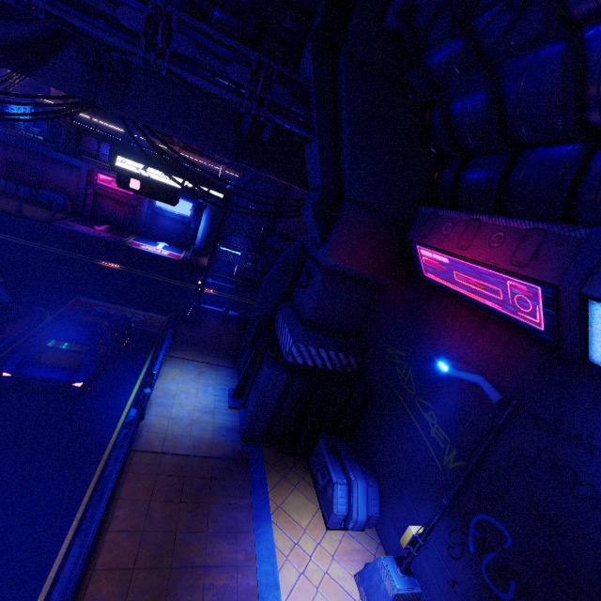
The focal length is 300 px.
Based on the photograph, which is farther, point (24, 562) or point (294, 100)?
point (294, 100)

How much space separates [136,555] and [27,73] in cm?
1401

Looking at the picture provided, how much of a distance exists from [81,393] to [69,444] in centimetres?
131

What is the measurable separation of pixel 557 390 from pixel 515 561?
3149 mm

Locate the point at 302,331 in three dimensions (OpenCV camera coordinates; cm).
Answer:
(8, 103, 983)

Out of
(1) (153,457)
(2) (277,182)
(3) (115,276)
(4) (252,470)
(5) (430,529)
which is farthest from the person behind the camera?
(2) (277,182)

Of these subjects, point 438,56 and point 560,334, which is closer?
point 560,334

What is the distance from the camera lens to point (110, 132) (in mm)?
30953

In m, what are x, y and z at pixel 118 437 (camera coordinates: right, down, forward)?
(-5.26, 3.95, 8.70)

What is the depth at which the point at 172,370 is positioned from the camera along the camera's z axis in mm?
12008

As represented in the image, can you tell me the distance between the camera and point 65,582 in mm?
5441

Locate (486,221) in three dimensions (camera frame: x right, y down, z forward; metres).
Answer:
(4.02, -1.71, 6.48)

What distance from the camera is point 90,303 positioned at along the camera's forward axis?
1480 centimetres

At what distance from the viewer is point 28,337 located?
1112cm

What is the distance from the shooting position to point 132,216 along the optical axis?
98.7 ft

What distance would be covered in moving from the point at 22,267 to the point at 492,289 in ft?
68.6

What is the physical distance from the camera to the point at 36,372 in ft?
26.5

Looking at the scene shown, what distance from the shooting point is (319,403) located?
33.5 feet

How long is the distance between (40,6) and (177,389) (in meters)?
10.7

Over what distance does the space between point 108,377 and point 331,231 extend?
9.29 metres

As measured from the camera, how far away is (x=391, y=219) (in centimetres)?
889

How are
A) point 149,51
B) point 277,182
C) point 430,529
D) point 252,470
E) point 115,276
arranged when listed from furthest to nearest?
point 277,182, point 115,276, point 252,470, point 149,51, point 430,529

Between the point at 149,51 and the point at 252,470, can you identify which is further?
the point at 252,470
